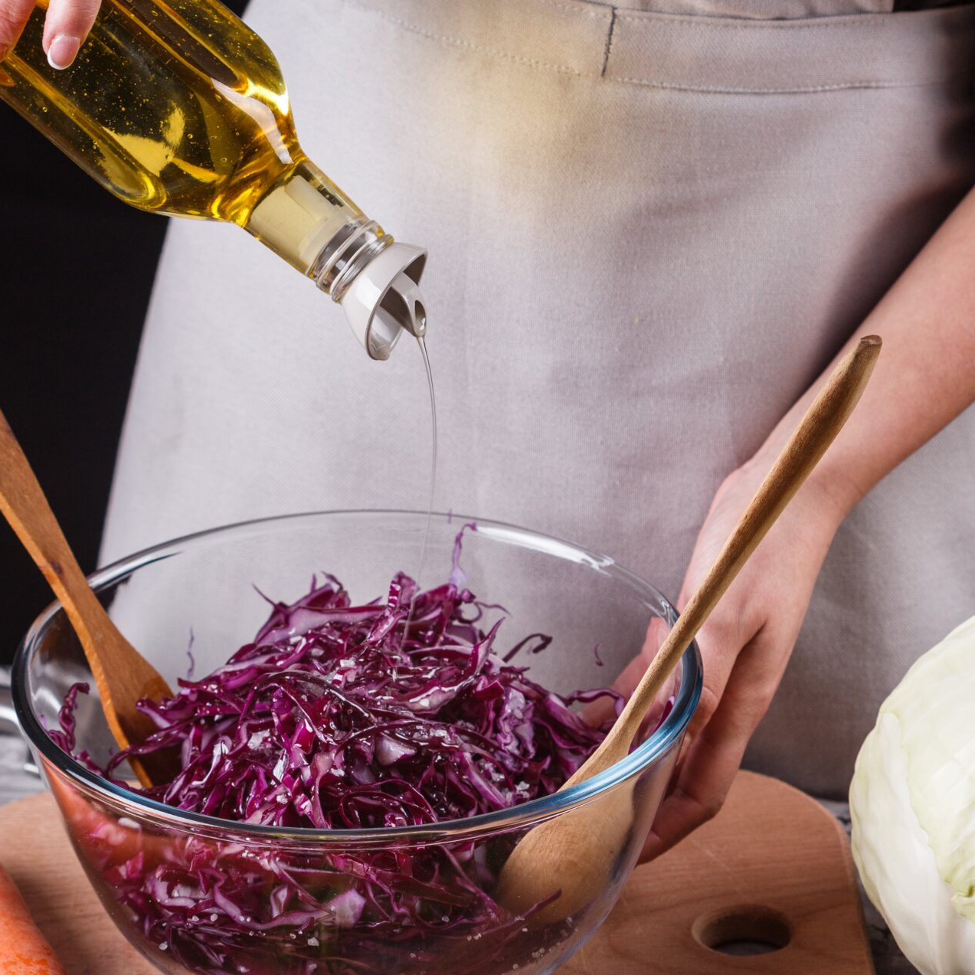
Identify whichever of the wooden spatula located at (12, 482) and the bowl rim located at (387, 832) lies farther from the camera.
Answer: wooden spatula
Find the distance between the surface at (590, 334) and the camera. Answer in inches. Roughly is fine. Just the number.
Answer: 37
Give the depth of the surface at (635, 641) relative to the camera. Answer in inches. Roughly is fine. Just the number.
Answer: 33
Tell me the distance from the viewpoint to the surface at (305, 431). Answer in inches. Roughly is fine. Just the number.
Answer: 39
How far away from the viewer does the surface at (931, 199) sit? Answer in inches. Roughly is fine. Just the number.
Answer: 38
What's the length of the vector from the surface at (931, 199) to the bowl rim located at (387, 832)? Answer in inches. Roughly is fine. Just the number.
Answer: 18
Estimate, in the real 3D scene, the distance from the wooden spatula located at (12, 482) to the surface at (590, 334). Answer in inches. Roughly is fine. Just the number.
Answer: 11
